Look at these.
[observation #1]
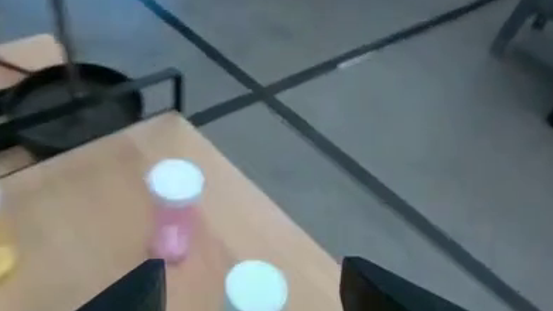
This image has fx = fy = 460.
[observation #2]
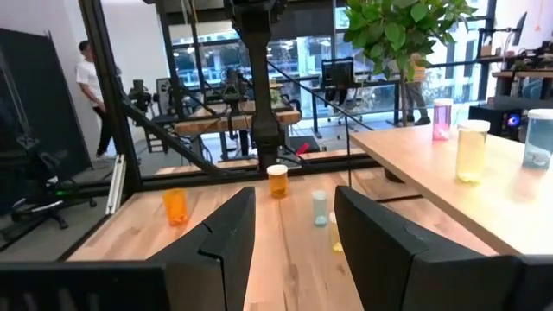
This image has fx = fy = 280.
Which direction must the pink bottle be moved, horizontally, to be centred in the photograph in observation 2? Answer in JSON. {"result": "left"}
